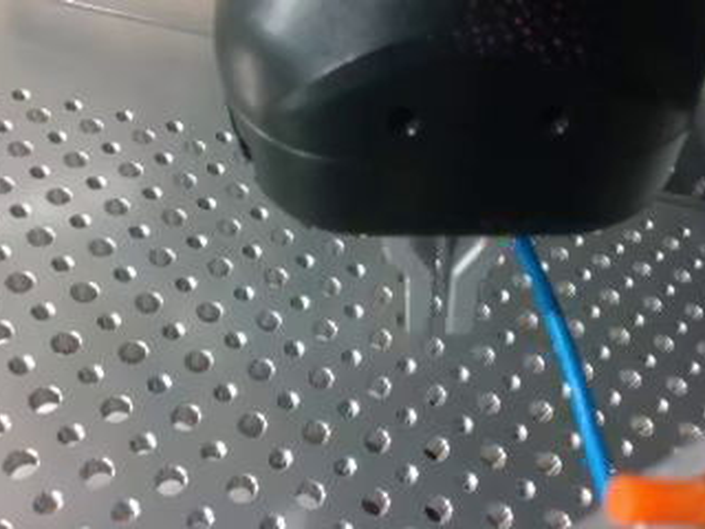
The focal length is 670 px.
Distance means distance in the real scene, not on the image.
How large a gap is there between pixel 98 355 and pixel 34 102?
123mm

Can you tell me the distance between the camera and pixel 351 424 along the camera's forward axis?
0.216 m

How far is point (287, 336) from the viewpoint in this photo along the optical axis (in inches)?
9.16

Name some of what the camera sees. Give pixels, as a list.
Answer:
- orange-tabbed clip (677, 501)
- blue cable (565, 364)

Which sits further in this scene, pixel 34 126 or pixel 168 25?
pixel 168 25

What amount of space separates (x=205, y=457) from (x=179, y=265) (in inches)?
2.85

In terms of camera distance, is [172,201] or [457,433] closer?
[457,433]

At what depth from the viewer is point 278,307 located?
23.9 centimetres

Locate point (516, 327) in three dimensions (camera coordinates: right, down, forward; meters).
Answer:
(0.064, 0.024, 0.257)

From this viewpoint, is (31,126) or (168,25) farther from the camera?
(168,25)

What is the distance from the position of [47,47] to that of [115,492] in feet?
0.670

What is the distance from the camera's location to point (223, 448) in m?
0.203

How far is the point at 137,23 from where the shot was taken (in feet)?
1.071

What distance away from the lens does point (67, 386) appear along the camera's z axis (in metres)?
0.206

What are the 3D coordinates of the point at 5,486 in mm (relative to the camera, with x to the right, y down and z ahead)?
(-93, 60, 185)

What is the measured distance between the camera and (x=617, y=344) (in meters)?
0.262

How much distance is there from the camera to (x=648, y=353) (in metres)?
0.263
